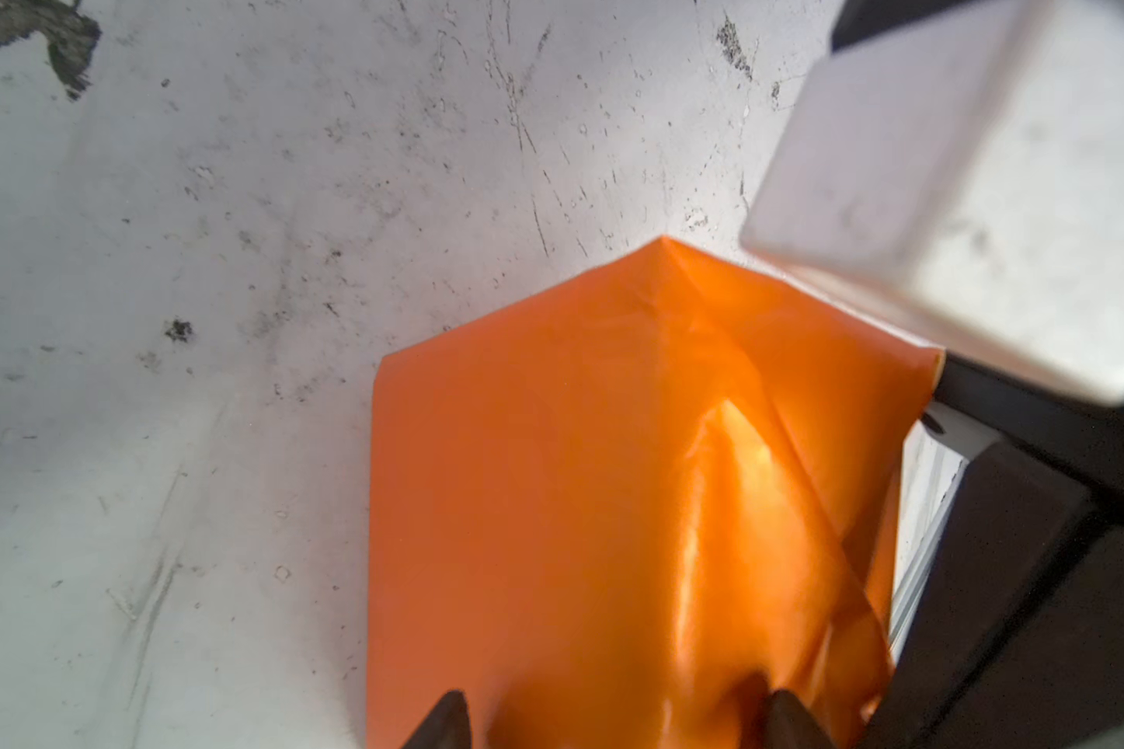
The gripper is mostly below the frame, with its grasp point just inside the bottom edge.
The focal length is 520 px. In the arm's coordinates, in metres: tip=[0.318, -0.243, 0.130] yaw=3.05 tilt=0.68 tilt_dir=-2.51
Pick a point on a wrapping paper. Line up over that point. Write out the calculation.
Wrapping paper: at (640, 444)
Going straight down, the gripper lands at: (618, 724)
Error right in the image ≈ -0.005 m, after correcting for the viewing angle (in raw pixels, the point is right of the landing spot)
Error up in the image ≈ 0.049 m
Image right, in the arm's axes = (cos(yaw), sin(yaw)) = (cos(3.05), sin(3.05)) = (-0.996, 0.091)
Image up, in the arm's axes = (-sin(yaw), cos(yaw)) = (-0.091, -0.996)
Move = error right × image right + error up × image up = -0.005 × (-0.996, 0.091) + 0.049 × (-0.091, -0.996) = (0.001, -0.049) m
Goal = tip + move = (0.318, -0.243) + (0.001, -0.049) = (0.319, -0.292) m
Distance to move = √(0.001² + (-0.049)²) = 0.049 m
Lined up before moving (within 0.02 m)? 0.049 ≥ 0.02, so no
